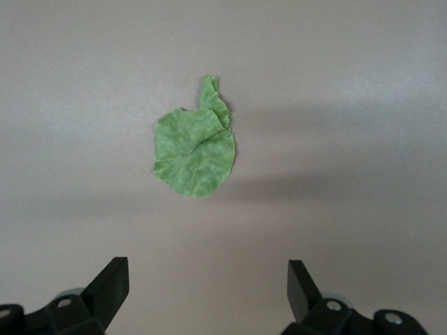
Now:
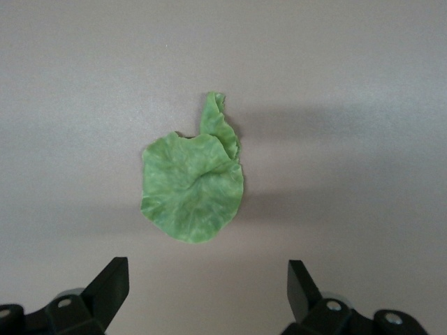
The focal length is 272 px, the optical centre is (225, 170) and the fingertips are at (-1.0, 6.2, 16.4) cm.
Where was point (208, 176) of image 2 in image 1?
[206, 143]
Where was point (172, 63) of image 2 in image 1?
[177, 52]
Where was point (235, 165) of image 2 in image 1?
[228, 134]
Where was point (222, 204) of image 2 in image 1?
[218, 166]
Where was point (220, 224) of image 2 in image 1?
[217, 182]
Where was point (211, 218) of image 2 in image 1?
[209, 177]
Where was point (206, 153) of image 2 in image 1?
[204, 123]
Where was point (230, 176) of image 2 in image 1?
[224, 143]
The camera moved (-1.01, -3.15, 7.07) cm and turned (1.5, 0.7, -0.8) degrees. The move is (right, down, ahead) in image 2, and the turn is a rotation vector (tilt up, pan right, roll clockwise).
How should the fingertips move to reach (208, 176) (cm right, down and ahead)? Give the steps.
In image 1: (206, 143)
Lens distortion: small
With the camera's turn undone = (206, 143) rotated by (-1.5, -0.7, 0.8) degrees = (203, 150)
Parallax in y = 150 − 176 = -26 px
Pixels from centre = 150 − 170 = -20 px
Depth = (focal length × move down − pixels from centre × move ahead) / parallax = (272 × (-3.15) − (-20) × 7.07) / (-26) = (-856.8 − (-141.4)) / (-26) = -715.4 / (-26) = 27.5 cm
Right of the camera = (x − centre x) × depth / focal length = (208 − 225) × 27.5 / 272 = -1.7 cm
Down from the camera = (y − centre y) × depth / focal length = (176 − 170) × 27.5 / 272 = 0.6 cm
From the fingertips = (right, down, depth) − fingertips = (-1.7, 0.6, 27.5) − (-1.0, 6.2, 16.4) = (-0.7, -5.6, 11.1) cm
Between the fingers? no
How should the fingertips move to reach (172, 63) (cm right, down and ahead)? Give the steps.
In image 1: (177, 52)
Lens distortion: small
With the camera's turn undone = (177, 52) rotated by (-1.5, -0.7, 0.8) degrees = (176, 59)
Parallax in x = 176 − 172 = 4 px, too small to triangulate
Depth ≈ 25.7 cm
Right of the camera = (x − centre x) × depth / focal length = (172 − 225) × 25.7 / 272 = -5.0 cm
Down from the camera = (y − centre y) × depth / focal length = (63 − 170) × 25.7 / 272 = -10.1 cm
From the fingertips = (right, down, depth) − fingertips = (-5.0, -10.1, 25.7) − (-1.0, 6.2, 16.4) = (-4.0, -16.3, 9.3) cm
Between the fingers? no
